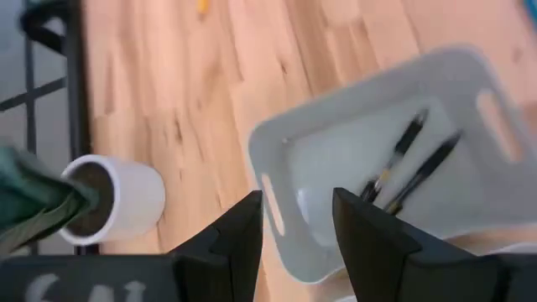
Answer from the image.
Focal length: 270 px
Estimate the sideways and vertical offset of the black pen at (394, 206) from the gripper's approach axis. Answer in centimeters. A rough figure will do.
To center the black pen at (394, 206) on the tool axis, the gripper moves 11 centimeters to the right and 8 centimeters down.
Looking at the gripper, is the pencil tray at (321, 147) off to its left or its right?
Right for the pencil tray at (321, 147).
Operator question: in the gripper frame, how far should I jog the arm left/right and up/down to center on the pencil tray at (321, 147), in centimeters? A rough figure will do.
Shift 4 centimeters to the right and 4 centimeters down.
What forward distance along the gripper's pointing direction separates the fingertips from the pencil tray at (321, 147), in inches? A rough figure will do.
7 inches ahead.
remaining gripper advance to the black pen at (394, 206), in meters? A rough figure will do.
Approximately 0.13 meters.
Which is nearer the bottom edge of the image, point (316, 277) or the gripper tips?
Point (316, 277) is nearer the bottom of the image than the gripper tips.
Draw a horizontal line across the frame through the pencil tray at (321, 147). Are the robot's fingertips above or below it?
In the frame, the robot's fingertips are below the pencil tray at (321, 147).
